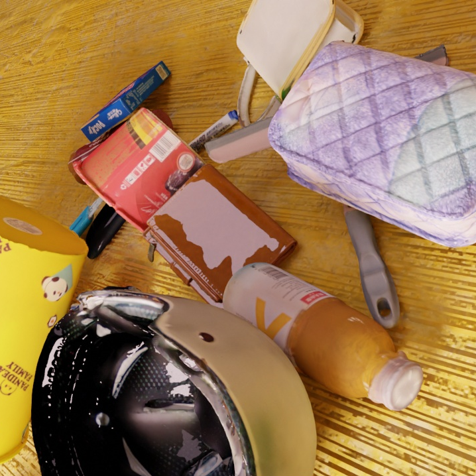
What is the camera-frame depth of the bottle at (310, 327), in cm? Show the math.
Opposite edges: (231, 276), (415, 398)
Real size parallel to the image plane ≈ 18.1 cm
Apparent size = √((415 − 231)² + (398 − 276)²) = 221 px
Focal length ≈ 610 px
Depth = focal length × real size / apparent size = 610 × 18.1 / 221 = 50.0 cm
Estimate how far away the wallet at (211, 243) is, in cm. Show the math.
Opposite edges: (190, 178), (276, 264)
Real size parallel to the image plane ≈ 12.2 cm
Apparent size = √((276 − 190)² + (264 − 178)²) = 122 px
Depth = focal length × real size / apparent size = 610 × 12.2 / 122 = 61.0 cm
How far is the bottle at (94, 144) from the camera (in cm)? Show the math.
Opposite edges: (70, 173), (166, 112)
Real size parallel to the image plane ≈ 16.1 cm
Apparent size = √((166 − 70)² + (173 − 112)²) = 114 px
Depth = focal length × real size / apparent size = 610 × 16.1 / 114 = 86.1 cm
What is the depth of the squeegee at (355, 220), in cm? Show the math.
Opposite edges: (444, 46), (387, 328)
Real size parallel to the image plane ≈ 25.9 cm
Apparent size = √((444 − 387)² + (328 − 46)²) = 288 px
Depth = focal length × real size / apparent size = 610 × 25.9 / 288 = 54.9 cm
